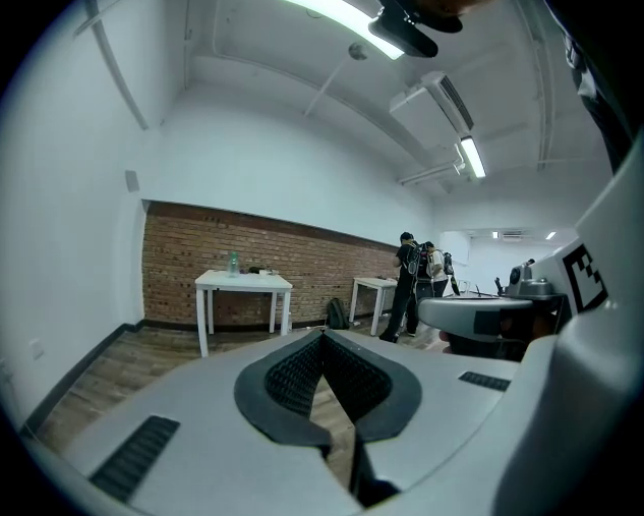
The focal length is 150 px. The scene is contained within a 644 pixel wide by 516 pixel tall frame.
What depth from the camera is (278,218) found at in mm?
1727

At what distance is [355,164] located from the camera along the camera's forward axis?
223.7 centimetres

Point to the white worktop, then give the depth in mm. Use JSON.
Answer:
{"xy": [243, 283], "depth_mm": 1218}

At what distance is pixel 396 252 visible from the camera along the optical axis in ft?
10.064

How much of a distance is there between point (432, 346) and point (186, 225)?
3429mm

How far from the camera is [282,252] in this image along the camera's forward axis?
6.306 feet

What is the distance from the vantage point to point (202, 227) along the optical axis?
4.752 ft

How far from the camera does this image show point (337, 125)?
1.985 meters

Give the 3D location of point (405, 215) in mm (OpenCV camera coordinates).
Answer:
(1765, -905, 2972)

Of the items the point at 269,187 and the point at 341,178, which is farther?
the point at 341,178

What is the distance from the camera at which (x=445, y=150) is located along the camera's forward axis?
207.2 cm

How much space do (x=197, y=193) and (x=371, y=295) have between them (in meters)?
3.009

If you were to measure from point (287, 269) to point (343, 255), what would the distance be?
35.69 inches

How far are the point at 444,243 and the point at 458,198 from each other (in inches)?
49.93

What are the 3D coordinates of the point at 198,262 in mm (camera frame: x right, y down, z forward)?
(-1366, 48, 1450)

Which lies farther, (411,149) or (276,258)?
(411,149)

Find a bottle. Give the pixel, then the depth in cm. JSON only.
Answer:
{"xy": [233, 264], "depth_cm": 127.8}

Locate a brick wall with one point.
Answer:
(198, 272)

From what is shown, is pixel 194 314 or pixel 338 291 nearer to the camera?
pixel 194 314

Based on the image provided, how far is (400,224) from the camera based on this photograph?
289.6 cm
